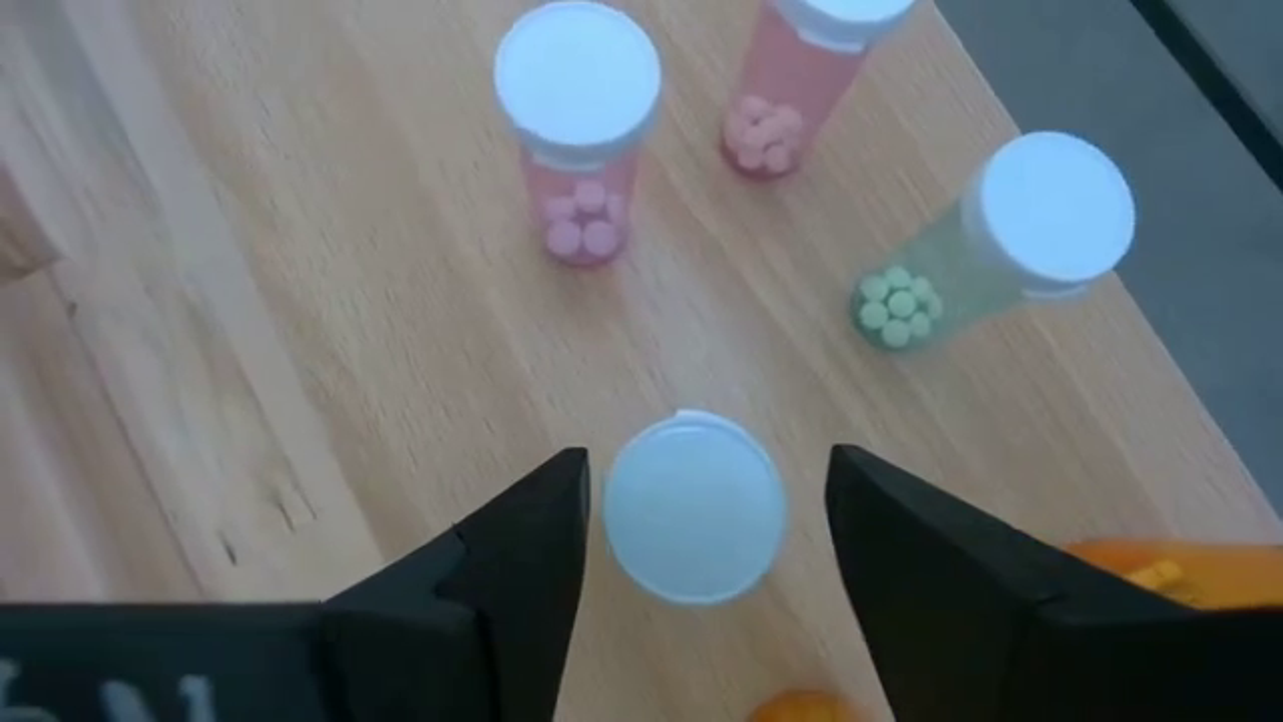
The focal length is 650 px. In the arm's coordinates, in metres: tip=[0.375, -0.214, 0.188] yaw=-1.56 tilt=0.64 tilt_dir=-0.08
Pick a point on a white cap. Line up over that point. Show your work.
White cap: pixel (696, 480)
Where the gripper would land: (714, 474)
Error right in the image ≈ -0.005 m
Error up in the image ≈ -0.002 m
Image right, in the arm's axes = (cos(yaw), sin(yaw)) = (cos(-1.56), sin(-1.56)) = (0.011, -1.000)
Image up, in the arm's axes = (-sin(yaw), cos(yaw)) = (1.000, 0.011)
Move = error right × image right + error up × image up = -0.005 × (0.011, -1.000) + (-0.002) × (1.000, 0.011) = (-0.002, 0.005) m
Target = tip + move = (0.375, -0.214) + (-0.002, 0.005) = (0.373, -0.209) m
Length of the move = √((-0.002)² + 0.005²) = 0.005 m
Lined up already (within 0.02 m)? 0.005 < 0.02, so yes
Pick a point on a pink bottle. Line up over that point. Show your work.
Pink bottle: pixel (816, 37)
Where the gripper would land: (714, 474)
Error right in the image ≈ 0.017 m
Error up in the image ≈ 0.075 m
Image right, in the arm's axes = (cos(yaw), sin(yaw)) = (cos(-1.56), sin(-1.56)) = (0.011, -1.000)
Image up, in the arm's axes = (-sin(yaw), cos(yaw)) = (1.000, 0.011)
Move = error right × image right + error up × image up = 0.017 × (0.011, -1.000) + 0.075 × (1.000, 0.011) = (0.075, -0.016) m
Target = tip + move = (0.375, -0.214) + (0.075, -0.016) = (0.450, -0.230) m
Length of the move = √(0.075² + (-0.016)²) = 0.077 m
Lined up already (within 0.02 m)? 0.077 ≥ 0.02, so no
